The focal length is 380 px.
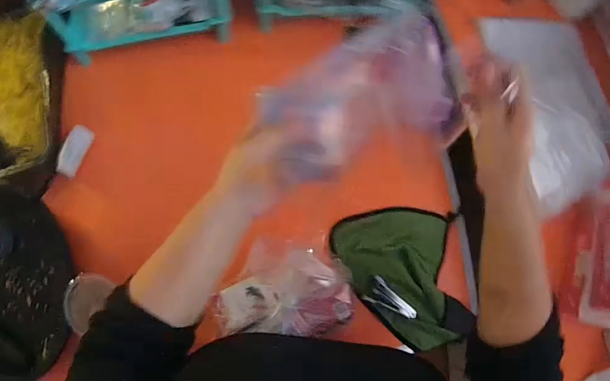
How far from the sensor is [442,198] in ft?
2.02

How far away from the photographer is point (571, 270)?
51.5 centimetres

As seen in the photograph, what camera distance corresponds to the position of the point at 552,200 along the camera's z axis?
536 mm

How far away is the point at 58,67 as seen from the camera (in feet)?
1.88

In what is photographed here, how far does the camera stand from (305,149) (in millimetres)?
359

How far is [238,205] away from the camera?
1.144ft

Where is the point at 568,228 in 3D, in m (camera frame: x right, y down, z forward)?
(0.446, 0.069, 0.527)

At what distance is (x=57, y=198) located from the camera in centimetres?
51.2

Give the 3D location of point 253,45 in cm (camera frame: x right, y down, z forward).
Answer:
(-8.8, -25.5, 63.3)

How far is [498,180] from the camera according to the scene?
284mm

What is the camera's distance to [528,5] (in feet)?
2.11
